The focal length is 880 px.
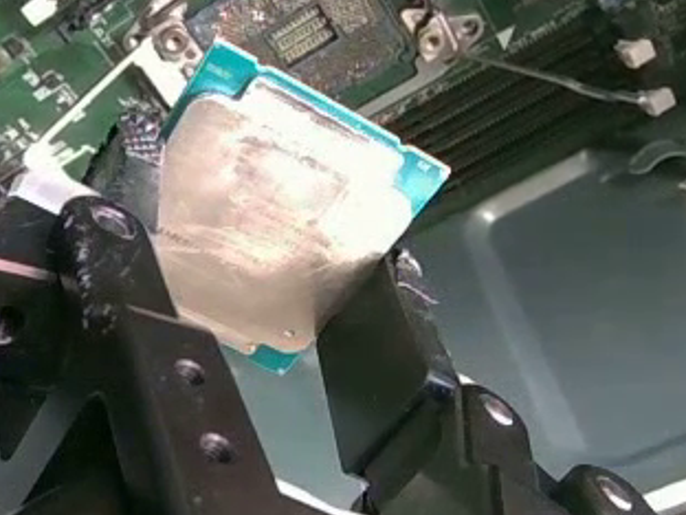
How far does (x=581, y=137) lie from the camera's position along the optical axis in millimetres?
326

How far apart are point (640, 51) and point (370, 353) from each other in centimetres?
19.1

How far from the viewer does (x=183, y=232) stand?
5.48 inches

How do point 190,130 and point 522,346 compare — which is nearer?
point 190,130

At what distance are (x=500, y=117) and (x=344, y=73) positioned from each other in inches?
2.29

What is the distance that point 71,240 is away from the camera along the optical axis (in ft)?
0.355

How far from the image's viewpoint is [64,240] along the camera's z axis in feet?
0.358

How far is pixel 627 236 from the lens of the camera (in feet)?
0.964

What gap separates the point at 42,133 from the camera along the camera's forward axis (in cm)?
29.7

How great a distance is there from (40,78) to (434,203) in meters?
0.148

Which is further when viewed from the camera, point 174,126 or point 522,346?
point 522,346

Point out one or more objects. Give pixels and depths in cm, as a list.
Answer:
- cpu [297, 212]: 14.1 cm

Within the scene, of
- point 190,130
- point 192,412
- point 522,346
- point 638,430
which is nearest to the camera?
point 192,412

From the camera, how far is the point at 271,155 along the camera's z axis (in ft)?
0.452

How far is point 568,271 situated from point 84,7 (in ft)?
0.578

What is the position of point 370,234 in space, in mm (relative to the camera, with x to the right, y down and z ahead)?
(4, -4, 146)

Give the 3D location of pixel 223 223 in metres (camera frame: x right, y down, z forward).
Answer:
(-0.019, -0.006, 0.140)

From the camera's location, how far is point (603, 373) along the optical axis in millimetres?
258
